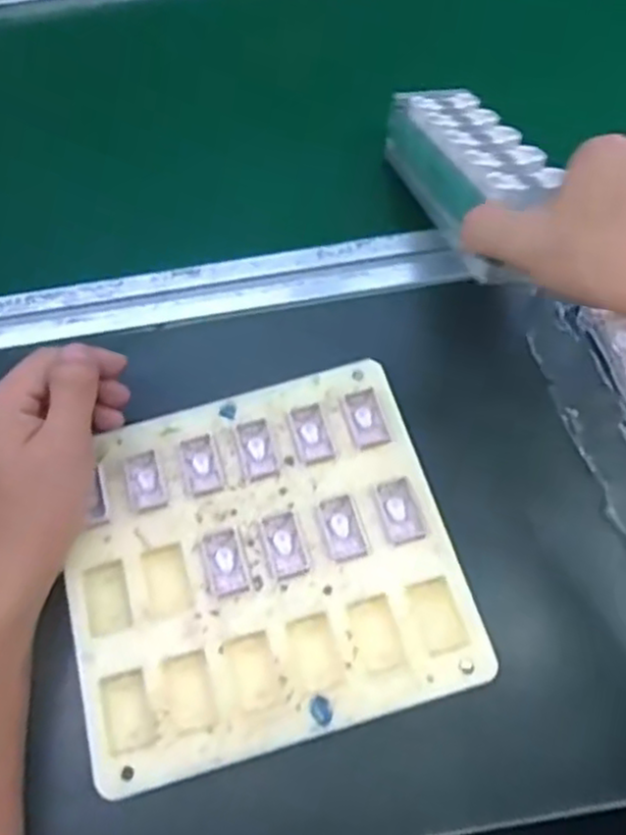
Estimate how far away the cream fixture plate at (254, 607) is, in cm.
37.7
